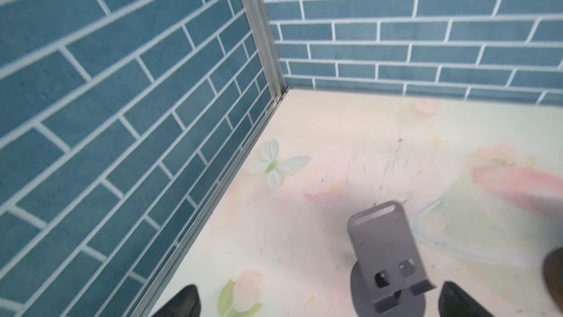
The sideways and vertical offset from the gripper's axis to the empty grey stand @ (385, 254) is 6.8 centimetres right and 10.0 centimetres down.
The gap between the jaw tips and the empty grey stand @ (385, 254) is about 16.2 centimetres.
